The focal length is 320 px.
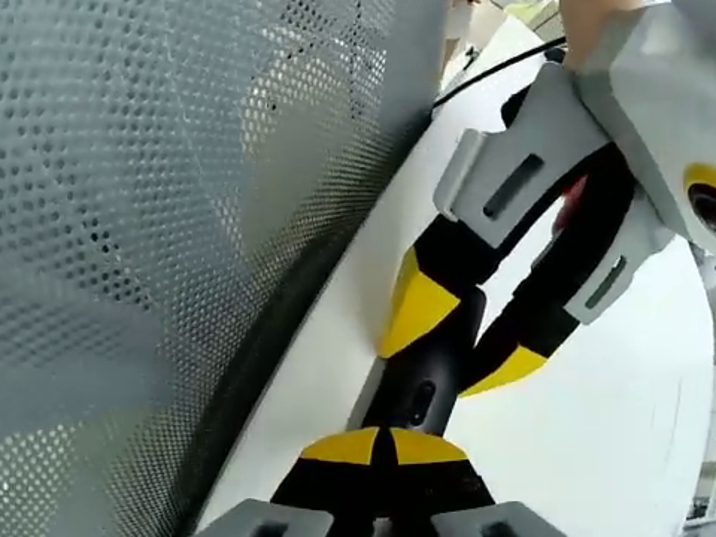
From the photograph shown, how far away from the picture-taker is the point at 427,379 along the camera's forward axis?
13.2cm

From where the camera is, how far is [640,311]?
25.5 cm

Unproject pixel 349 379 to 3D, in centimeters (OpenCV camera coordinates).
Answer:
(-0.4, 5.0, 13.6)

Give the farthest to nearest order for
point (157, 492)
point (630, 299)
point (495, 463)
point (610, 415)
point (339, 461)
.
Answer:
point (630, 299) > point (610, 415) > point (495, 463) > point (157, 492) > point (339, 461)

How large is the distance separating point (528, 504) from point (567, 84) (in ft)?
0.781

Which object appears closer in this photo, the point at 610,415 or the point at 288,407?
the point at 288,407

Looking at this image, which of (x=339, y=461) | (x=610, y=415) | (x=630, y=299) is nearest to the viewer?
(x=339, y=461)

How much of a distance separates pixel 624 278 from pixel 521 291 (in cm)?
5.0

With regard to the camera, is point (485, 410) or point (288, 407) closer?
point (288, 407)

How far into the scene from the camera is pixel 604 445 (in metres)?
0.181

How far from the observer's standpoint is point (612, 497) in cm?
16.9

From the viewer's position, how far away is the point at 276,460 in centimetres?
11.4

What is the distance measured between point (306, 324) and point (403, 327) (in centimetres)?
4.4

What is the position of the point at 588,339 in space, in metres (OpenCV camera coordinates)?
(0.190, 0.057, 0.203)

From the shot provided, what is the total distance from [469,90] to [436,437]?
0.259 meters

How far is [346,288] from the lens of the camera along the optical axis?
0.148 m

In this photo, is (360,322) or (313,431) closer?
(313,431)

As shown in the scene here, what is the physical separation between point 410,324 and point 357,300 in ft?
0.116

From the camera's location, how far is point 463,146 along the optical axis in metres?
0.095

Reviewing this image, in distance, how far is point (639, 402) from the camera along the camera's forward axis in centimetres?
21.6

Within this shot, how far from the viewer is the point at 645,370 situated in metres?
0.233

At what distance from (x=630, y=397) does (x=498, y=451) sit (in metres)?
0.208

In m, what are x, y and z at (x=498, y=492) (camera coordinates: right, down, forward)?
(0.084, 0.138, 0.141)
